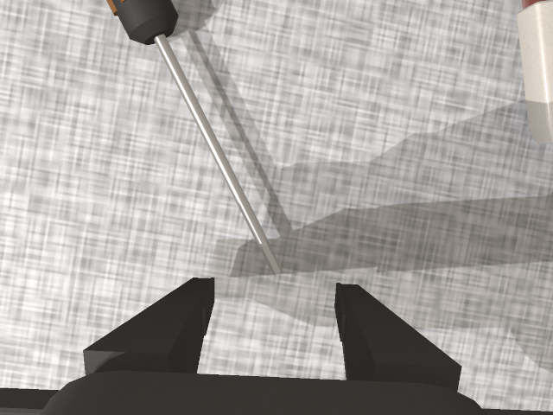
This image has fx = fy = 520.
Prompt: In this picture, how far from the camera is the plug at 537,65?
Response: 15.1 centimetres

Prompt: From the plug at 537,65, how far is the screwdriver at 155,28?
Response: 10.9 centimetres

Prompt: How far does the screwdriver at 155,28 lie from the point of view of this shot?
Response: 13.7 centimetres

Prompt: What's the camera's distance to pixel 174,41?
Response: 15.0 centimetres

Prompt: Depth of pixel 343,113 from the viewer?
Response: 15.6 centimetres

Prompt: Depth estimate for pixel 140,257, please.
Response: 15.4 centimetres

